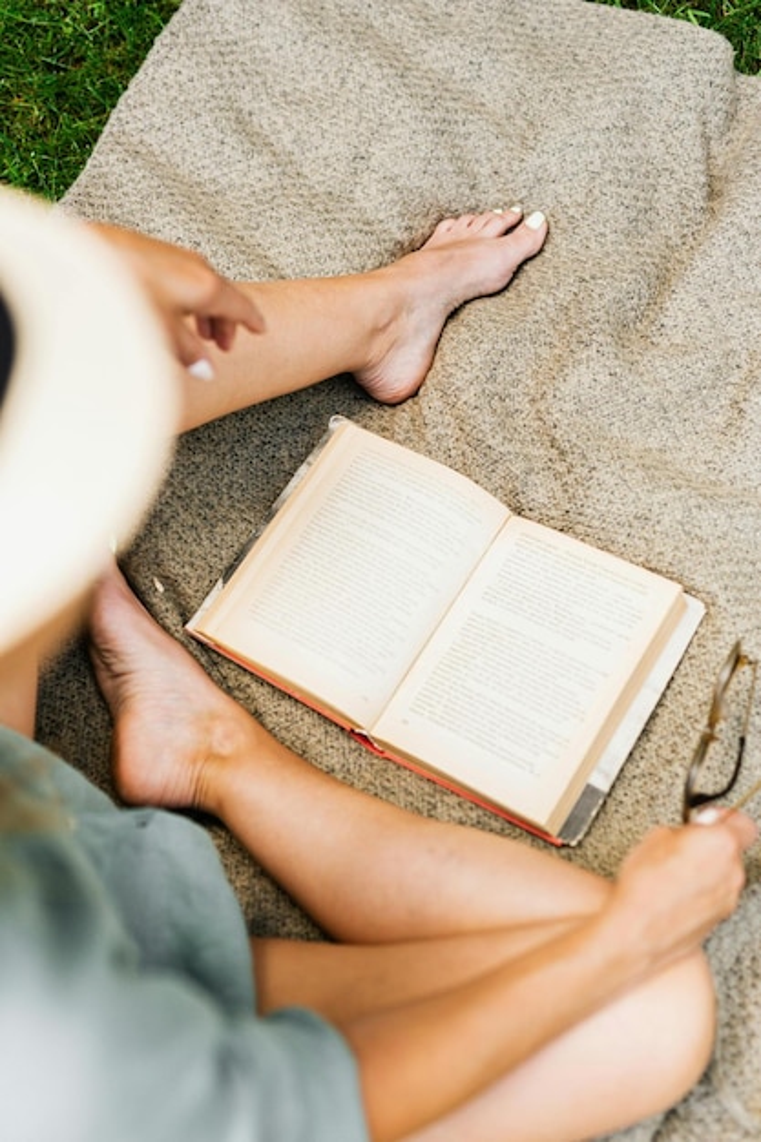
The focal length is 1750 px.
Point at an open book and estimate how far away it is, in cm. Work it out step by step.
Position in the image: (451, 630)
Opposite edges: (254, 539), (645, 721)
Size in pixels = sqrt((645 - 254)^2 + (721 - 539)^2) = 431 px
Actual size: about 27.0 cm
Depth = focal length * actual size / size in pixels = 1750 * 27.0 / 431 = 109.6 cm
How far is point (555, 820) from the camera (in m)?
1.053
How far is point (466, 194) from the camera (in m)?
1.262
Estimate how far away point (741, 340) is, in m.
1.167
